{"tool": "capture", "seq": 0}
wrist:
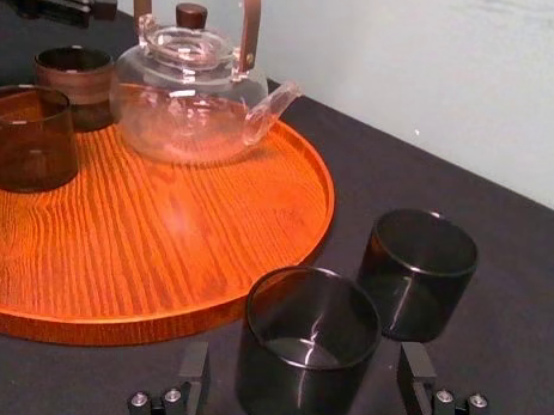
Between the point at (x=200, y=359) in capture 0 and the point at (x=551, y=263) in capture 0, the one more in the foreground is the point at (x=200, y=359) in capture 0.
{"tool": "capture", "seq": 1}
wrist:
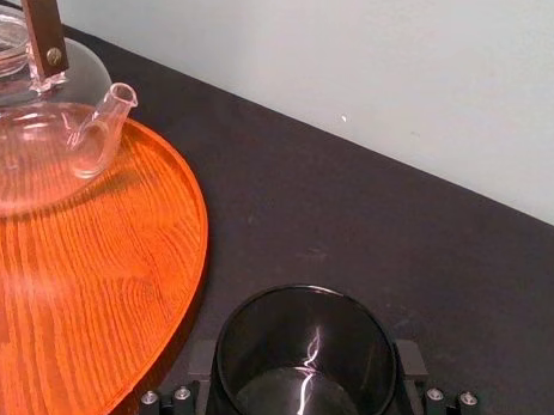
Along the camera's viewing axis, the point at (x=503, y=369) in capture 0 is 281 millimeters out.
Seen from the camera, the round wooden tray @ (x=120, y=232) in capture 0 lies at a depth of 333 millimeters.
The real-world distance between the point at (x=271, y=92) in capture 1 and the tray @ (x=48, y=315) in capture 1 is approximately 280 millimeters.
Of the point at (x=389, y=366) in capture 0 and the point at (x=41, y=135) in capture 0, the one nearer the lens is the point at (x=389, y=366) in capture 0.
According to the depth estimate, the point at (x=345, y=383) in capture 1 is 198 millimeters from the camera.
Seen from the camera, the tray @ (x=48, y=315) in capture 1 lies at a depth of 237 millimeters.
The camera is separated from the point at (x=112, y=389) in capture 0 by 239 millimeters.
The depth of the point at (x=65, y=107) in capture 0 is 365 millimeters.
